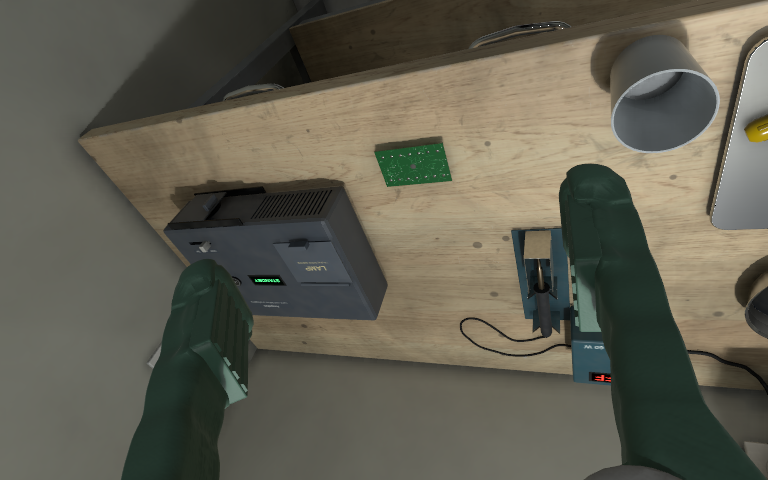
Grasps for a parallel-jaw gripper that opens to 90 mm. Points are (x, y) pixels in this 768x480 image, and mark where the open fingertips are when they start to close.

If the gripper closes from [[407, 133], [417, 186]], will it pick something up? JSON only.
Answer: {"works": true}

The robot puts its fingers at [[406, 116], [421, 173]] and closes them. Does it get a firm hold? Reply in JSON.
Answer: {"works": false, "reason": "finger_hits_object"}

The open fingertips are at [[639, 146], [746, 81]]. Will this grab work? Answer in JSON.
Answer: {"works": false, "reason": "slips"}

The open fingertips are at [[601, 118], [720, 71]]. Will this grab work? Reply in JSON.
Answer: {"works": true}

